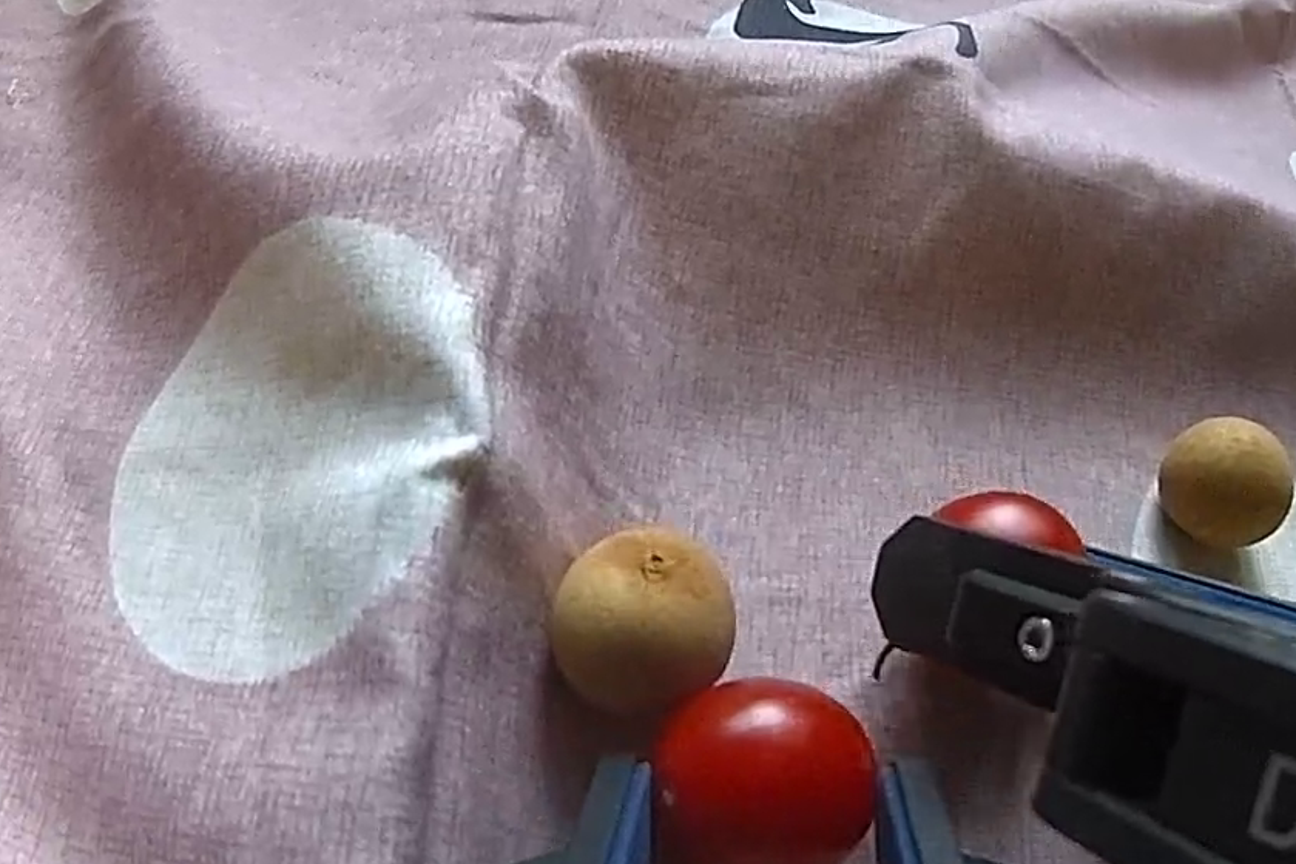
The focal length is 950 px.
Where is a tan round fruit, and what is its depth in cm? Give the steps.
Pixel: (639, 616)
Edges: (556, 662), (724, 578)
Size in the image = √((724 − 556)² + (662 − 578)²) = 188 px
Actual size ≈ 2.5 cm
Distance = focal length × actual size / size in the image = 950 × 2.5 / 188 = 12.6 cm
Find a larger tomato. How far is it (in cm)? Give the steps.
Pixel: (759, 769)
Edges: (656, 786), (875, 786)
Size in the image = 875 − 656 = 219 px
Actual size ≈ 2.7 cm
Distance = focal length × actual size / size in the image = 950 × 2.7 / 219 = 11.7 cm
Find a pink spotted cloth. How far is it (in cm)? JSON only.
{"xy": [280, 184], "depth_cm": 12.8}
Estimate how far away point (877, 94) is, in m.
0.172
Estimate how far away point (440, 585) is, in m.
0.108
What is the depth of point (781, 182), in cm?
16.8
